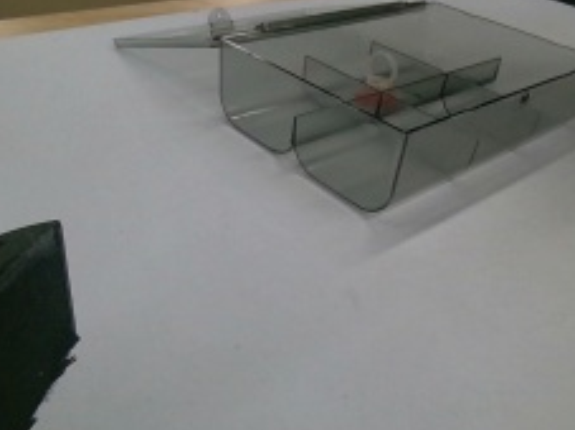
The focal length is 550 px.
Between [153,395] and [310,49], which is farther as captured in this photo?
[310,49]

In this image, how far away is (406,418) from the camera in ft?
0.524

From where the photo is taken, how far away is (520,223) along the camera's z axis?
0.819ft

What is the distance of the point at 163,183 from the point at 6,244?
0.562ft

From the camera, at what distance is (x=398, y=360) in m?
0.177

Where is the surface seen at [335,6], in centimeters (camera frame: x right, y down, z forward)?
(4.5, -19.4, 51.6)

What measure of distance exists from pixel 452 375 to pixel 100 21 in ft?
1.427

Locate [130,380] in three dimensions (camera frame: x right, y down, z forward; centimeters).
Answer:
(-4.6, 4.9, 16.1)

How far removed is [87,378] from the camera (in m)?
0.160

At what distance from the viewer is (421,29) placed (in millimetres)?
386

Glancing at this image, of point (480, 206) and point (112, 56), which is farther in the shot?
point (112, 56)

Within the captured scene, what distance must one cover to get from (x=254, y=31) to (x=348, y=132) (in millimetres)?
98

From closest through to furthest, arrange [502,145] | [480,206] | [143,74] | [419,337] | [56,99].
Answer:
1. [419,337]
2. [480,206]
3. [502,145]
4. [56,99]
5. [143,74]

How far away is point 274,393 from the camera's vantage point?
16.2 cm

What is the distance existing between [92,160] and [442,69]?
0.831 feet

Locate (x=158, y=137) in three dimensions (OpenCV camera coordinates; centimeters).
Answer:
(-6.6, -3.9, 28.2)

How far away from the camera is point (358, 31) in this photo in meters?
0.345

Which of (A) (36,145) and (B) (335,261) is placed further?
(A) (36,145)

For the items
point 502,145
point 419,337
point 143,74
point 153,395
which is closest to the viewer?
point 153,395

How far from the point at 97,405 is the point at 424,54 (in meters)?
0.335

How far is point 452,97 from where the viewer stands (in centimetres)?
33.6

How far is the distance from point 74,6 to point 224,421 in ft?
5.181

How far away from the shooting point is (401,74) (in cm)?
34.1
